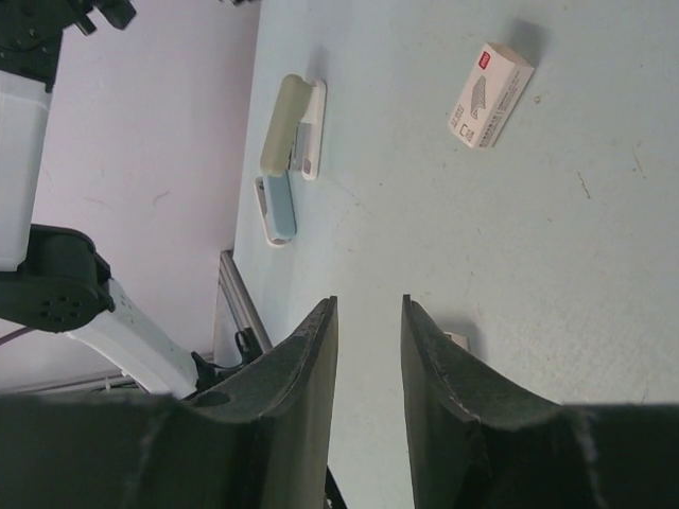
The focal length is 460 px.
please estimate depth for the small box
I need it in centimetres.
~25.0 centimeters
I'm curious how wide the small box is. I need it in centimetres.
~3.1 centimeters
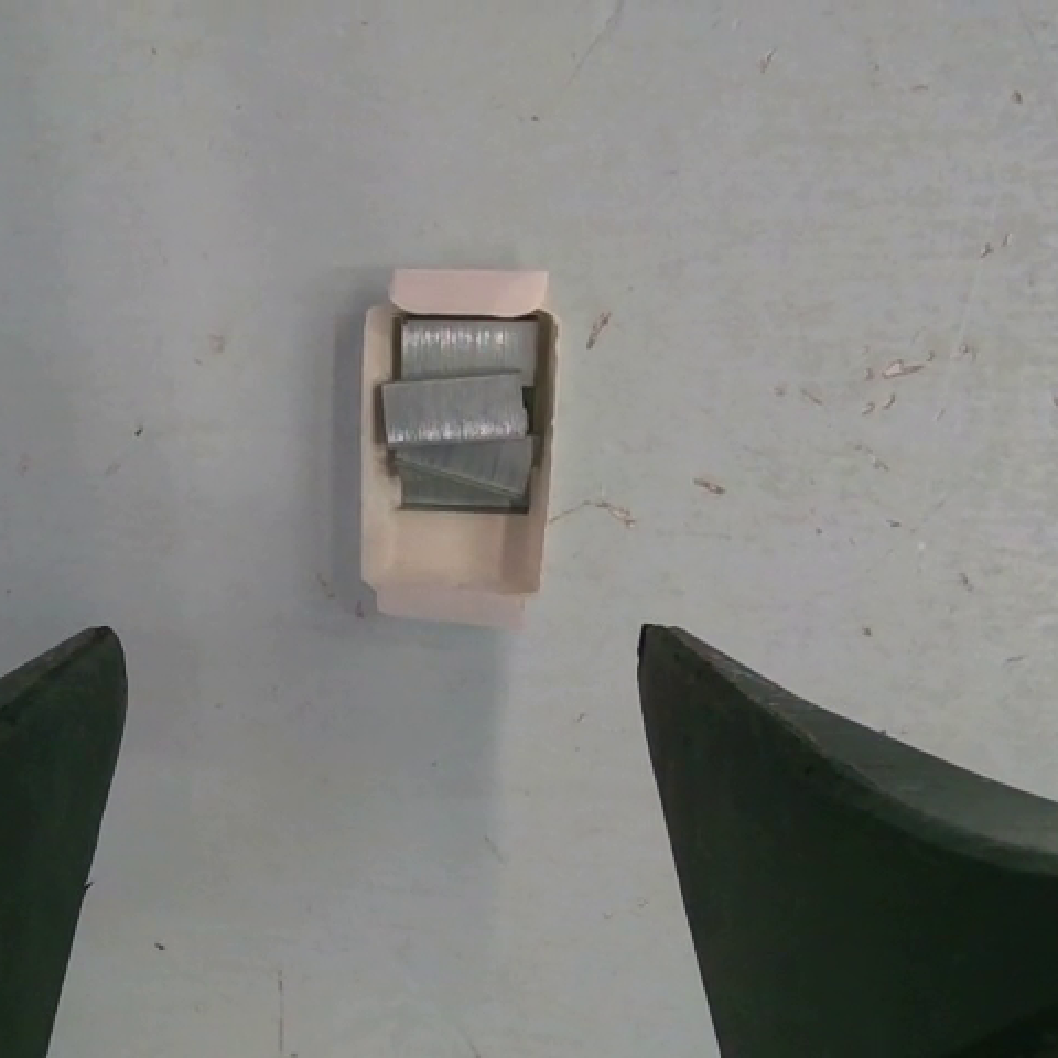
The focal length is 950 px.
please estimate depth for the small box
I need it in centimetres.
~19.4 centimeters
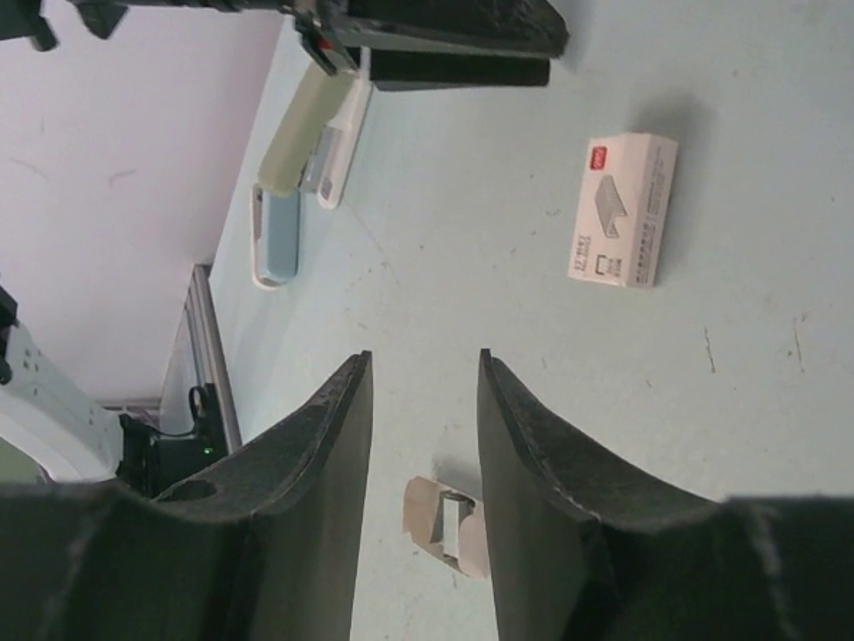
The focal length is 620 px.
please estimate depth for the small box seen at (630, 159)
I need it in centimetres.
~21.9 centimeters
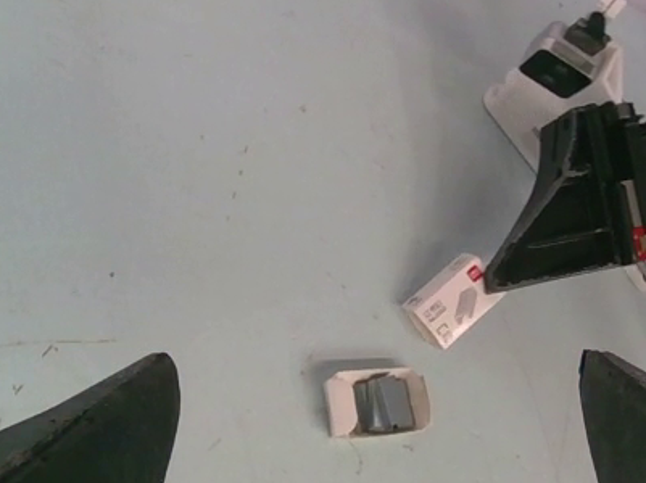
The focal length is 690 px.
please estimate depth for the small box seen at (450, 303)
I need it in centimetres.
~41.2 centimeters
